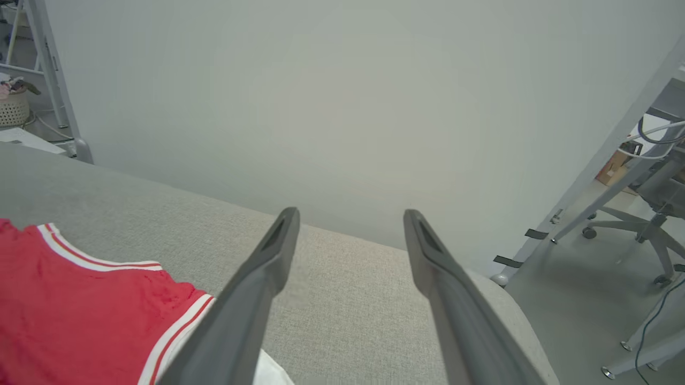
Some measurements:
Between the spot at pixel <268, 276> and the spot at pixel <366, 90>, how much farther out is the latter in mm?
roughly 408 millimeters

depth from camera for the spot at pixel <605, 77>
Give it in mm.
roughly 398 millimeters

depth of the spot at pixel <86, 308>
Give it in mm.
roughly 242 millimeters

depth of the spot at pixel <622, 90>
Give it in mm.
roughly 400 millimeters

